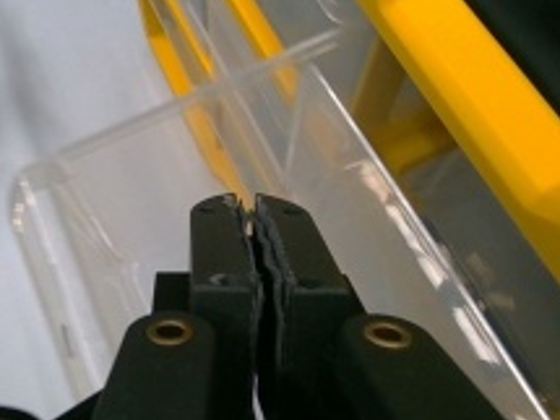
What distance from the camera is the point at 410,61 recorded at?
132mm

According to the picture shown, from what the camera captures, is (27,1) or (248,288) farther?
(27,1)

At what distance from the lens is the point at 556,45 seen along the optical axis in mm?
128

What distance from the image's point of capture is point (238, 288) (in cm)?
7.6

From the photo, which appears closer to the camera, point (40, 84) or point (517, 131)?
point (517, 131)

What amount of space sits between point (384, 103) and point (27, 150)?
1.151 ft

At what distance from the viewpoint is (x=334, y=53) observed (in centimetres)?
15.2

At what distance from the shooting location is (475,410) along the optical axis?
61mm

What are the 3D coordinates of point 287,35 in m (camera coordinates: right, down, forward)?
(0.003, -0.069, 0.225)

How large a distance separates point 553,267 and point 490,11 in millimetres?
56

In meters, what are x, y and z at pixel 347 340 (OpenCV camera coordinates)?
(0.008, 0.016, 0.071)

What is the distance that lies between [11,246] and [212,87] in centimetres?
34.1

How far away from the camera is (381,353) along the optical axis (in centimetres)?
6.9

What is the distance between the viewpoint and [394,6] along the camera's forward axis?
133 mm

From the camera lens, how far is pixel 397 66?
0.176m

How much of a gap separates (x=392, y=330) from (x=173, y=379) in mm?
29
